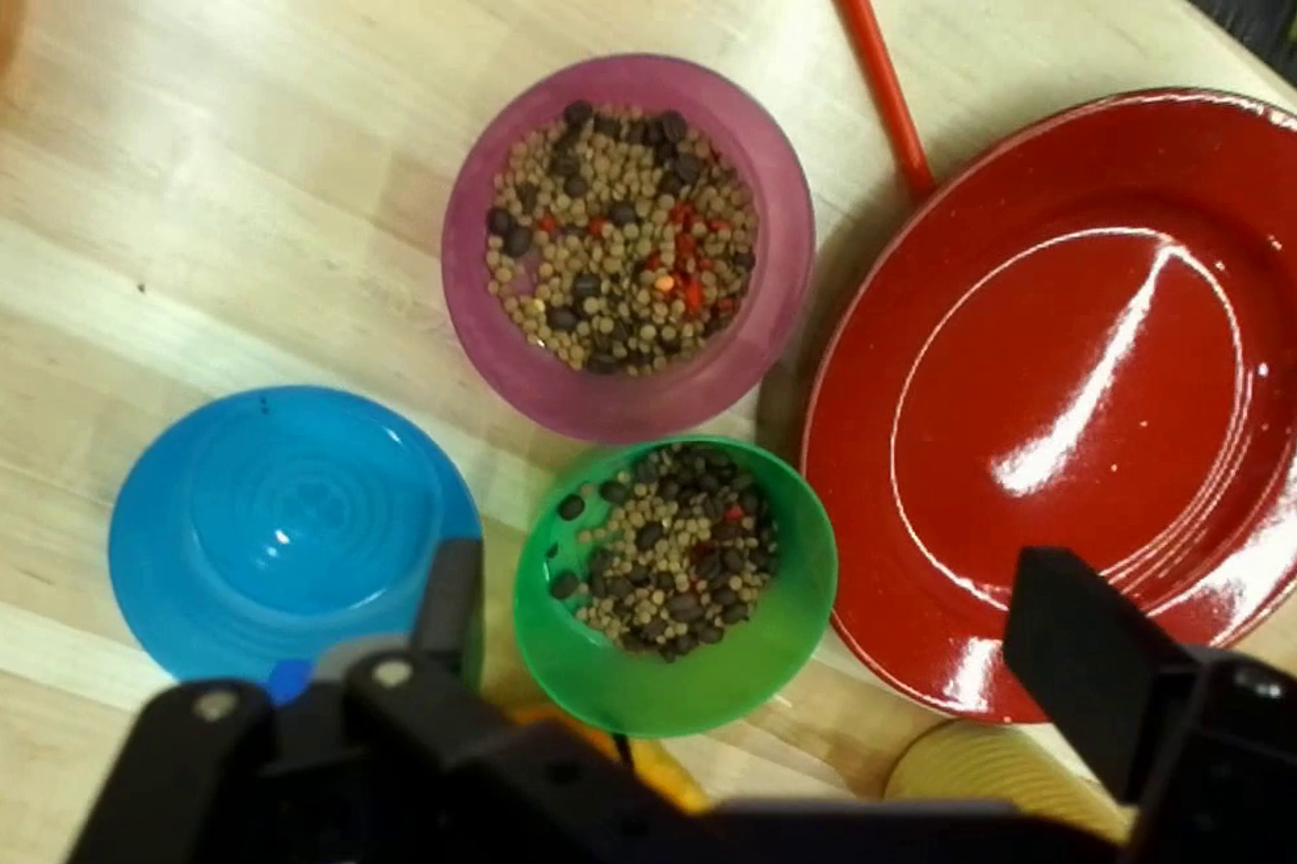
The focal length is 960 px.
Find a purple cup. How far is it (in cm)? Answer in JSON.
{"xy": [608, 409], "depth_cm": 34.6}
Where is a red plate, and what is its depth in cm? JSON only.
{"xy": [1111, 376], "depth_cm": 39.4}
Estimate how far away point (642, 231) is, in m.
0.326
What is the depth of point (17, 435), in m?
0.333
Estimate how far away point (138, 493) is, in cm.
30.8
